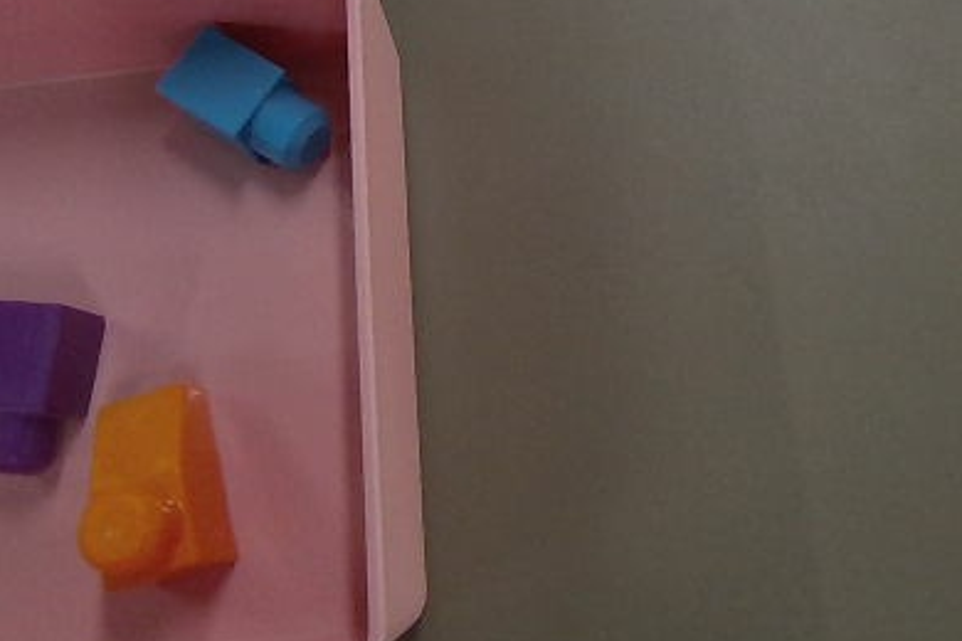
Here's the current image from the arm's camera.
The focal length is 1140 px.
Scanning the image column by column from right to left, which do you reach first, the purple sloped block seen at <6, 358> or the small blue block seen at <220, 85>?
The small blue block
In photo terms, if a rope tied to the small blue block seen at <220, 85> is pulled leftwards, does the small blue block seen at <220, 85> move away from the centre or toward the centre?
Away from the centre
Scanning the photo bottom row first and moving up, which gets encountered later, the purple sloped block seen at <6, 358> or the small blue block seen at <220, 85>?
The small blue block
